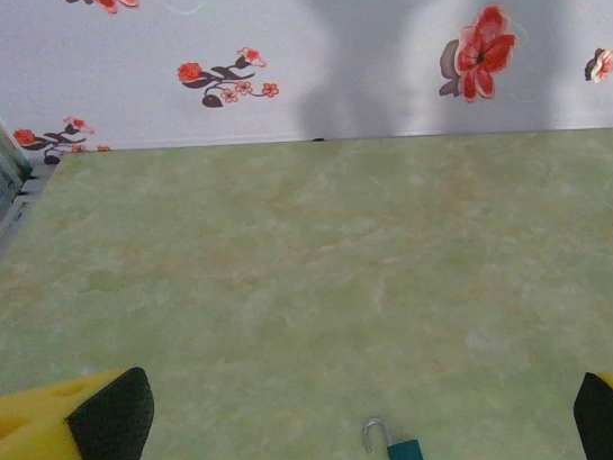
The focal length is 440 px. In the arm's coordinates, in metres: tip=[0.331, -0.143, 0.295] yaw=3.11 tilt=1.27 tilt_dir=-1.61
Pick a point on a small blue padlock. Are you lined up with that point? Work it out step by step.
Small blue padlock: pixel (406, 456)
Spot straight below the gripper: below the image
Gap right in the image ≈ 0.037 m
Gap up in the image ≈ 0.060 m
Image right, in the arm's axes = (cos(yaw), sin(yaw)) = (cos(3.11), sin(3.11)) = (-1.000, 0.032)
Image up, in the arm's axes = (-sin(yaw), cos(yaw)) = (-0.032, -1.000)
Move = gap right · image right + gap up · image up = 0.037 · (-1.000, 0.032) + 0.060 · (-0.032, -1.000) = (-0.039, -0.059) m
Goal = tip + move = (0.331, -0.143) + (-0.039, -0.059) = (0.292, -0.202) m
Distance to move = √((-0.039)² + (-0.059)²) = 0.071 m
Lined up (within 0.02 m)? 0.071 ≥ 0.02, so no
